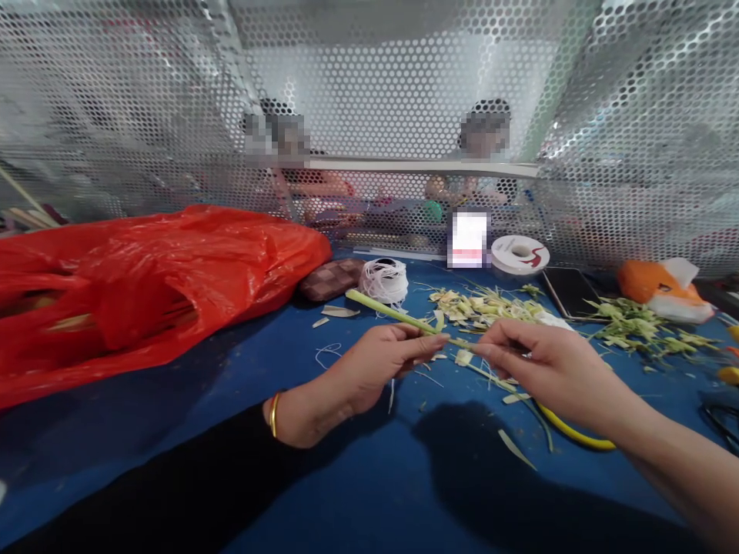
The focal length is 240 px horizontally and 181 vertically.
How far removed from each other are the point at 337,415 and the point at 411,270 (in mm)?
391

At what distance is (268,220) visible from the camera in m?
0.511

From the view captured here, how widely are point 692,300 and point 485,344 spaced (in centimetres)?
41.4

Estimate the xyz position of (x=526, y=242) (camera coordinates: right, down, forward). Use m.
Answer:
(0.322, -0.094, 0.448)

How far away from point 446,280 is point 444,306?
97mm

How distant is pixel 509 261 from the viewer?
17.07 inches

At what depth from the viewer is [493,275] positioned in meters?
0.473

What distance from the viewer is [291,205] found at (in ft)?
1.788

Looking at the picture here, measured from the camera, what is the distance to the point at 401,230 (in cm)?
60.2

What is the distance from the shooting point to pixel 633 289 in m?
0.361

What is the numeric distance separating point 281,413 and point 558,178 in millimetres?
553

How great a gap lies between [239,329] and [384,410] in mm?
268

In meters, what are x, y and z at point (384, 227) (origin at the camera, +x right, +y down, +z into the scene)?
(0.042, -0.171, 0.618)

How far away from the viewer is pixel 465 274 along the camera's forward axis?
48.7cm

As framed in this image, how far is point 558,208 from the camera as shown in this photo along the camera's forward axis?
0.405 m

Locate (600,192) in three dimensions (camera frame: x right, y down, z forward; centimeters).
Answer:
(39.9, -19.6, 36.0)

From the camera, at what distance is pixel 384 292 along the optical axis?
1.250ft

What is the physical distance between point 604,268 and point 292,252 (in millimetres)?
644
